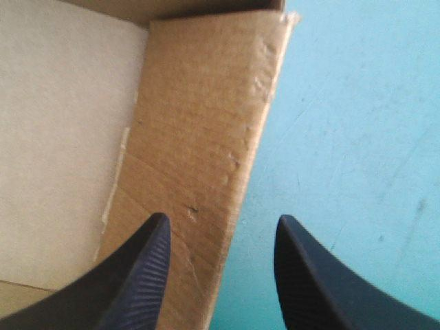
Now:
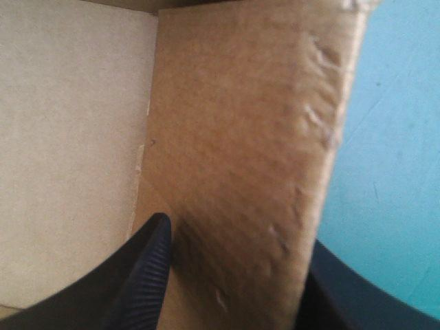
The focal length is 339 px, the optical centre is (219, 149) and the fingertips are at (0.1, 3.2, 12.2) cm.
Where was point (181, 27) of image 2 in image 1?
[170, 33]
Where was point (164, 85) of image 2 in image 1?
[153, 78]
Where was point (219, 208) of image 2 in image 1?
[194, 154]
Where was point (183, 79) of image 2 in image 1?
[170, 71]
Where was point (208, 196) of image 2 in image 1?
[186, 149]
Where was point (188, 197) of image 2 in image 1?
[169, 154]
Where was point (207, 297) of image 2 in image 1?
[181, 218]
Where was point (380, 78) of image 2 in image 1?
[304, 96]
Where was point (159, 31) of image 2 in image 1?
[150, 37]
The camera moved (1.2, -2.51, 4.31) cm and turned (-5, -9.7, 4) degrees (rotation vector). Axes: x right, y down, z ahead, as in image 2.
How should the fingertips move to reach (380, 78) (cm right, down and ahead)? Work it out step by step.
Same point in image 1: (304, 96)
Lens distortion: small
With the camera's turn undone = (304, 96) rotated by (5, 9.7, -4) degrees = (365, 53)
Shift in y = 53 - 78 = -25 px
Pixels from centre = 53 - 149 = -96 px
Depth = (focal length · move down - pixels from centre · move ahead) / shift = (339 · (-2.51) - (-96) · 4.31) / (-25) = (-850.89 - (-413.76)) / (-25) = -437.13 / (-25) = 17.5 cm
Right of the camera = (x - centre x) · depth / focal length = (380 - 219) · 17.5 / 339 = 8.3 cm
Down from the camera = (y - centre y) · depth / focal length = (78 - 149) · 17.5 / 339 = -3.7 cm
From the fingertips = (right, down, depth) - fingertips = (8.3, -3.7, 17.5) - (0.1, 3.2, 12.2) = (8.2, -6.9, 5.3) cm
Would the fingertips close on that exact spot? no
